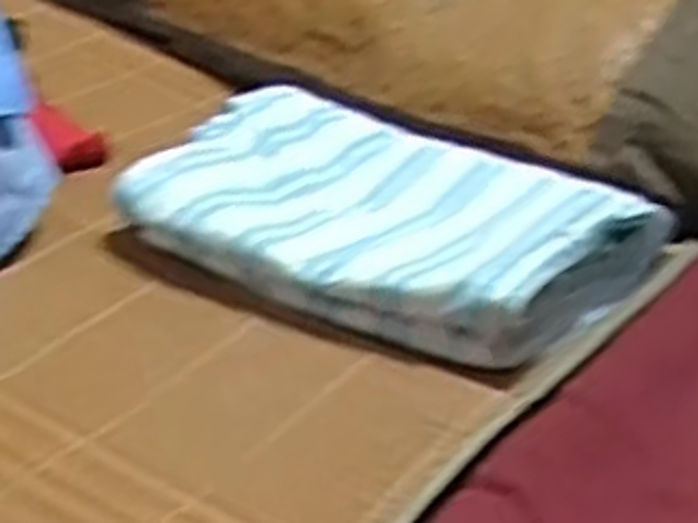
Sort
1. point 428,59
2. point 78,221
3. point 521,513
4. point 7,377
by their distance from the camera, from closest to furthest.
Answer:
1. point 521,513
2. point 7,377
3. point 78,221
4. point 428,59

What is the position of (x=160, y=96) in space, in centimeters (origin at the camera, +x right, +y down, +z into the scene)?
(-13.1, -11.6, 97.3)

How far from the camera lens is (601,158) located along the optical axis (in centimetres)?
82.7

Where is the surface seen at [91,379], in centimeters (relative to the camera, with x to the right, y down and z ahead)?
(-12.6, 5.7, 68.9)

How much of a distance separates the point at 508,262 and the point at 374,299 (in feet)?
0.23

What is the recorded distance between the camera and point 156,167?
2.628ft

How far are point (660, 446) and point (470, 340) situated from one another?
0.10 metres

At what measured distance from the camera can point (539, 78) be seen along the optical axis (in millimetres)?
860

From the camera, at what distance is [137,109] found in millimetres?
963

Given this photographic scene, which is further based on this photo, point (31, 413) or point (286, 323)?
point (286, 323)

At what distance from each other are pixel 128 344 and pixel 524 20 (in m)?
0.36

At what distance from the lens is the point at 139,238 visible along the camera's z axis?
78.9cm

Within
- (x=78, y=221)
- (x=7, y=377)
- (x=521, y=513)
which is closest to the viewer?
(x=521, y=513)

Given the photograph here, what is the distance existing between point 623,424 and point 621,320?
79 millimetres

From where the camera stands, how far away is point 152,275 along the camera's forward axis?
77.3 cm

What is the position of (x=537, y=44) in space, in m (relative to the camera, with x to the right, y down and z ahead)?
(0.121, -0.140, 0.887)

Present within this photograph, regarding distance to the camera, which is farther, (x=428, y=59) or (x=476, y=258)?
(x=428, y=59)

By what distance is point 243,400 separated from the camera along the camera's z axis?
26.61 inches

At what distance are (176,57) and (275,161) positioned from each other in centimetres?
19.5

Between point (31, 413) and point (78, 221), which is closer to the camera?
point (31, 413)

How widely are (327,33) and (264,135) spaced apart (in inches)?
4.90

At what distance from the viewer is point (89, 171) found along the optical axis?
0.85 m

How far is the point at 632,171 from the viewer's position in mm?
824
